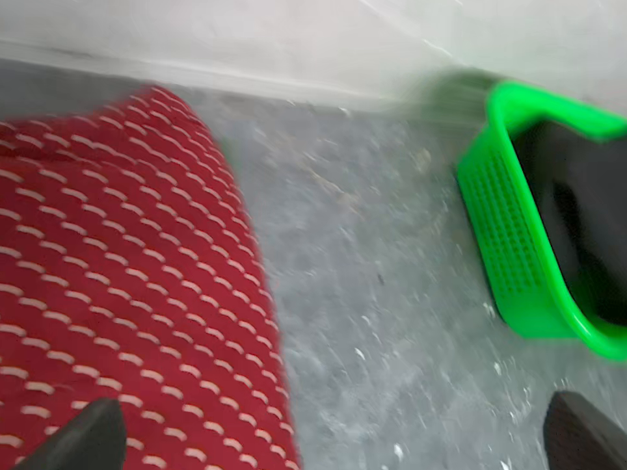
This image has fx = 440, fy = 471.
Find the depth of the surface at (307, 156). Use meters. Close to 0.405 meters.
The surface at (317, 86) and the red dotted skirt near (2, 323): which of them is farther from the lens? The surface at (317, 86), it's more distant.
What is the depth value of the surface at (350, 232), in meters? About 0.396 meters from the camera.
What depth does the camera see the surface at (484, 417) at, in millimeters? I'd say 389 millimeters.
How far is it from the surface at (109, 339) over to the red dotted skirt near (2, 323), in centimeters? Looks like 4.2 centimeters.
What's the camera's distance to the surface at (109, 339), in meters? Its depth is about 0.215 meters.
